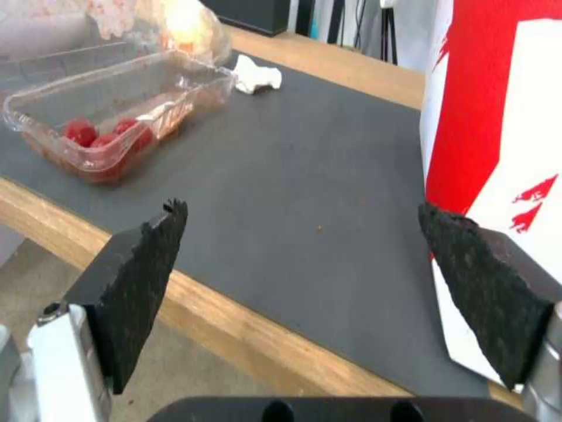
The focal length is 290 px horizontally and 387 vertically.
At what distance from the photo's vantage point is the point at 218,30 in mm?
423

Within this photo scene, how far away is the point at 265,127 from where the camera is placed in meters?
0.342

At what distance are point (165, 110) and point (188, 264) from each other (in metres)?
0.119

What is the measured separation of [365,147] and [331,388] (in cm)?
25.1

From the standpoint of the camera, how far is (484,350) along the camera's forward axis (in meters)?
0.091

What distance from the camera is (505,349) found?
8.3 centimetres

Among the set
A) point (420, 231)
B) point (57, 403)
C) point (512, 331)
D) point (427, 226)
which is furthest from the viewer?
point (420, 231)

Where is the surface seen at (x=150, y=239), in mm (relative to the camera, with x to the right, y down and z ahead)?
(-41, 6, 89)

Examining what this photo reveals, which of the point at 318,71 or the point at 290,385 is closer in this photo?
the point at 290,385

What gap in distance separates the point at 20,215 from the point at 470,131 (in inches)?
11.83

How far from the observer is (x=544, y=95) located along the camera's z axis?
12.0cm

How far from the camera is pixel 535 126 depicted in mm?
123

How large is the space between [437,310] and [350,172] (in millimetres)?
140

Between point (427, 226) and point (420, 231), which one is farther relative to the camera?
point (420, 231)

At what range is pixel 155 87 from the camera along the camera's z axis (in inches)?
13.65

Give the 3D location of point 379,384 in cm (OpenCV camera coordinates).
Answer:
(5.3, 7.1, 15.7)

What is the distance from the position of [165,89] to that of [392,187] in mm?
287

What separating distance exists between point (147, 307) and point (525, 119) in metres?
0.163

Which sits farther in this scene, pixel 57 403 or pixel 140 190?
pixel 140 190

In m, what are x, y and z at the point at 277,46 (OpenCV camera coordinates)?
(-0.011, -0.263, 0.603)

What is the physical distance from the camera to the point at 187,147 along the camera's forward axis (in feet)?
0.936

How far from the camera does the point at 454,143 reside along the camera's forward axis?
169 millimetres

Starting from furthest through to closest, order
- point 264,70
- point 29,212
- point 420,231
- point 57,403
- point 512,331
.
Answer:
point 264,70 → point 420,231 → point 29,212 → point 512,331 → point 57,403
